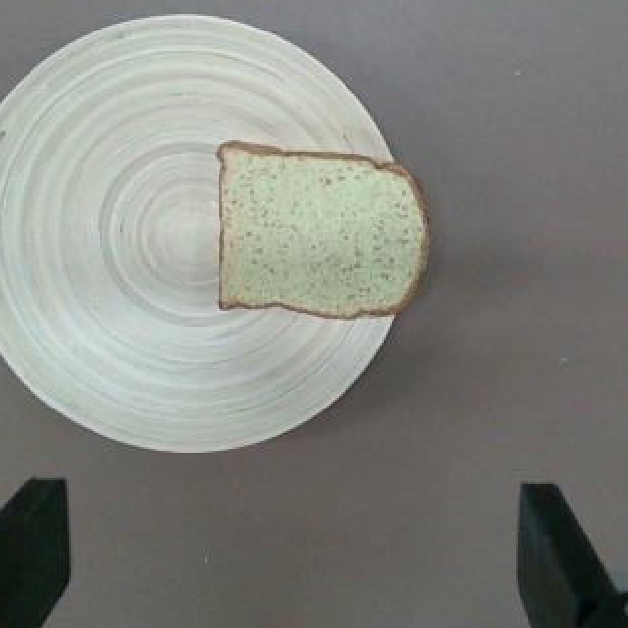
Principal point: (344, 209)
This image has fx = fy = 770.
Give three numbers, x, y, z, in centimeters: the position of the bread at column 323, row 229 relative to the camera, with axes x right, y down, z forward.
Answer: (-1.4, 1.3, 50.4)
